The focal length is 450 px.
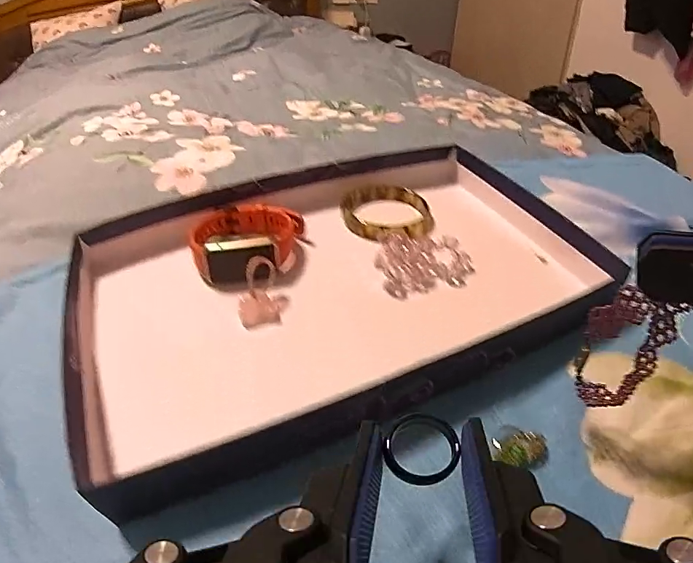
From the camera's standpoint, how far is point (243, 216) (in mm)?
293

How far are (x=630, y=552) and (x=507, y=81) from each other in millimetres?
2457

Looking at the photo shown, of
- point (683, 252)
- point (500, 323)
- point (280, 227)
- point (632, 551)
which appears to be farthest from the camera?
point (280, 227)

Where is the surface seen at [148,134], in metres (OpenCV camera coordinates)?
(-0.295, -0.216, 0.587)

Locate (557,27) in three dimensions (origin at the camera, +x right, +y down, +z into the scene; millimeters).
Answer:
(919, -1219, 1681)

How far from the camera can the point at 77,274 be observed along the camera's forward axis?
0.238 m

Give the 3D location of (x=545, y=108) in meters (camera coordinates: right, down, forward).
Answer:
(0.765, -0.715, 1.577)

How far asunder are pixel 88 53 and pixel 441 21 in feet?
6.371

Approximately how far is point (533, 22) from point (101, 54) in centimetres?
190.9

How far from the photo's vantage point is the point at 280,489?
164 millimetres

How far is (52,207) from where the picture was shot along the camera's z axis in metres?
0.440

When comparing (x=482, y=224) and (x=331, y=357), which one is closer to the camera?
(x=331, y=357)

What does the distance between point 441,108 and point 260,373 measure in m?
0.762

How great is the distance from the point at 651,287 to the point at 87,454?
218 mm

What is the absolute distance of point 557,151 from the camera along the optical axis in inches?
26.82

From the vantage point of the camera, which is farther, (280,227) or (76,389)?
(280,227)

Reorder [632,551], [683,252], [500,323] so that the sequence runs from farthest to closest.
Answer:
[500,323] → [683,252] → [632,551]

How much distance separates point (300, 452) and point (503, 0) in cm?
248.6

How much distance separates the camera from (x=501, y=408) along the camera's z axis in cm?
19.2

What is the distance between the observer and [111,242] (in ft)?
0.886

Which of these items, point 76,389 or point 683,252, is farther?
point 76,389

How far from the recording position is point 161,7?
1605mm

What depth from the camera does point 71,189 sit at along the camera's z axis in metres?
0.461
